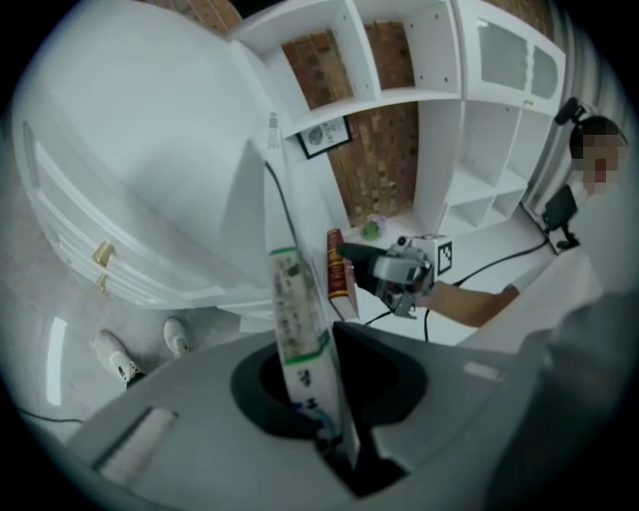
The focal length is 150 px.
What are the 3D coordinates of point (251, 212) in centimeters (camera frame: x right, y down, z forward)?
(-7.6, -4.1, 15.1)

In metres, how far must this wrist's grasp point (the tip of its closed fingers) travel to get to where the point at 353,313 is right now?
0.337

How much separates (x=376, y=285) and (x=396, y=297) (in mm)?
50

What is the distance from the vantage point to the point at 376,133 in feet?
1.822

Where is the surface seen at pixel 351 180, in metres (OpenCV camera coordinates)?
(0.164, -0.381, 0.763)

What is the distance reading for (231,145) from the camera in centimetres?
13.2

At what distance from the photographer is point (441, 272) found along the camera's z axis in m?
0.208

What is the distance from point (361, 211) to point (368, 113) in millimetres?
574

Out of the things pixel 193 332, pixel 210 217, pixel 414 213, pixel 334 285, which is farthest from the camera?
pixel 414 213

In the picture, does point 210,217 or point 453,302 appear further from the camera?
point 453,302

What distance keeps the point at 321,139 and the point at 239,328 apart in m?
1.151

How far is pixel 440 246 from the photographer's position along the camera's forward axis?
201mm

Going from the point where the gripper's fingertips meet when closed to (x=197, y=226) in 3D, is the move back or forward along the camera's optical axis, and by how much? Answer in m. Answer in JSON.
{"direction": "back", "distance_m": 0.021}

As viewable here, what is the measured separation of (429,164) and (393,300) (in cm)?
64.3

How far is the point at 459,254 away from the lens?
83.6cm

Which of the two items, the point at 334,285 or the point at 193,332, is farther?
the point at 193,332

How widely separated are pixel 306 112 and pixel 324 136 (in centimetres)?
11.5

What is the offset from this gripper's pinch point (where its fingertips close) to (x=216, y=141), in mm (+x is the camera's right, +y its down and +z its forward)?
(-112, -162, 1)

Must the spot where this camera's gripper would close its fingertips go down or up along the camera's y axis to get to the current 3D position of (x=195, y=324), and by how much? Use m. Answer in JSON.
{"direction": "down", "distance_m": 0.337}

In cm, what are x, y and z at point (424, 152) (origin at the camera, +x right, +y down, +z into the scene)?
(45.5, -43.4, 51.7)

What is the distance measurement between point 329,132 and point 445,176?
47.5cm

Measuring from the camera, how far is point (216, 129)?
110 mm

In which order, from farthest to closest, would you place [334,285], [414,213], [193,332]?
[414,213], [193,332], [334,285]

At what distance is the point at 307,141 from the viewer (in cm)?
50.0

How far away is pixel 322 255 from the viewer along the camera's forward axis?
437 millimetres

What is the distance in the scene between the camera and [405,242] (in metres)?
0.252

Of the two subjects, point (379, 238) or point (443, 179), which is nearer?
point (443, 179)
